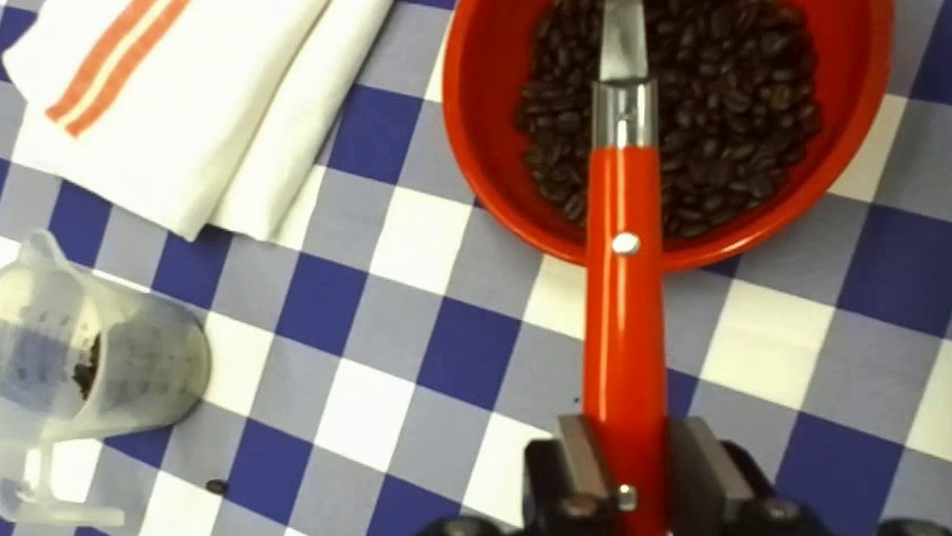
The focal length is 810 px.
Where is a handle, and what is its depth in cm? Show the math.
Position in the image: (623, 380)
Edge pixels: (624, 146), (624, 484)
Size in the image = 484 - 146 = 338 px
Real size: about 7.3 cm
Distance = focal length * real size / size in the image = 810 * 7.3 / 338 = 17.5 cm
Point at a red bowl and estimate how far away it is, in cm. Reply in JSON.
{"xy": [475, 73], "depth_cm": 33.8}
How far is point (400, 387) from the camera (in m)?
0.385
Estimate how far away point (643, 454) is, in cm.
16.8
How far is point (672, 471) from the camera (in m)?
0.166
